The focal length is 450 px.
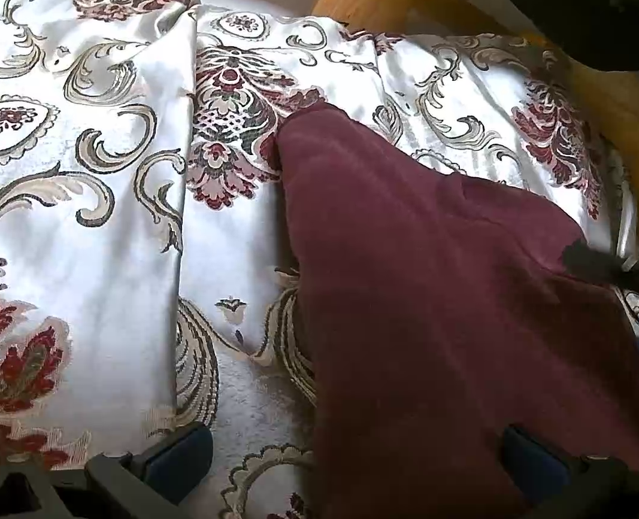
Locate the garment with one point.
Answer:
(441, 300)

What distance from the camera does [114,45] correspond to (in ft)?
1.02

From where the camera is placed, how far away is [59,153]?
219 millimetres

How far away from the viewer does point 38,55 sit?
275mm

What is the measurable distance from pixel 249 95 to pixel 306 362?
21.0cm

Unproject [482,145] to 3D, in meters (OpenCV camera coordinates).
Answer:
(0.149, -0.111, 0.392)

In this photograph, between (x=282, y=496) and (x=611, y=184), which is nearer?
(x=282, y=496)

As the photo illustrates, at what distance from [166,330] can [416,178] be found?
199 mm

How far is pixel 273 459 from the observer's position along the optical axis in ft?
0.49

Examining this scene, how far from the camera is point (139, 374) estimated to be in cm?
14.9

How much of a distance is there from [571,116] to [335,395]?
45.5 centimetres

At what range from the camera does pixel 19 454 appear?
0.341ft

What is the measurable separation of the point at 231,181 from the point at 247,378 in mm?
141

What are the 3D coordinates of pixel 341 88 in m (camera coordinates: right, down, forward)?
(0.016, -0.149, 0.369)

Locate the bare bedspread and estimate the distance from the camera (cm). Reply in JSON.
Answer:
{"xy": [51, 209], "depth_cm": 19.6}

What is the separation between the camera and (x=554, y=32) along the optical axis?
0.39 m

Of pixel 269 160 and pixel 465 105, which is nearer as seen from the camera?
pixel 269 160

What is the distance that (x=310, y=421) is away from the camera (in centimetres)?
16.6

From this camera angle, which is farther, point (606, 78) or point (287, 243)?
point (606, 78)
